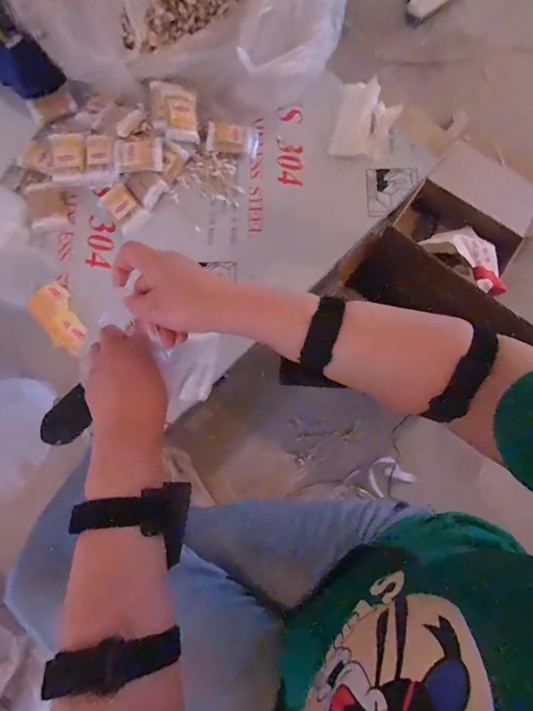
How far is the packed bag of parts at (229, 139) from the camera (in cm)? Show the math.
Endpoints: (206, 137), (258, 142)
True span: about 8.9 cm
Apparent span = sqrt((258 - 206)^2 + (142 - 137)^2) = 52 px
Focal length: about 390 px
Depth = focal length * true span / apparent span = 390 * 8.9 / 52 = 66.8 cm
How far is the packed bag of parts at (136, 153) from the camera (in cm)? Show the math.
Endpoints: (114, 155), (163, 155)
True span: about 7.8 cm
Apparent span = 163 - 114 = 49 px
Depth = focal length * true span / apparent span = 390 * 7.8 / 49 = 62.1 cm
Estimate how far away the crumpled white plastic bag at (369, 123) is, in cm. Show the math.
Endpoints: (376, 77), (356, 156)
True span: about 14.5 cm
Apparent span = sqrt((376 - 356)^2 + (156 - 77)^2) = 81 px
Depth = focal length * true span / apparent span = 390 * 14.5 / 81 = 69.8 cm
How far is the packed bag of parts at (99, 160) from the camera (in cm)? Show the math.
Endpoints: (99, 134), (100, 180)
True span: about 7.6 cm
Apparent span = sqrt((100 - 99)^2 + (180 - 134)^2) = 46 px
Depth = focal length * true span / apparent span = 390 * 7.6 / 46 = 64.4 cm
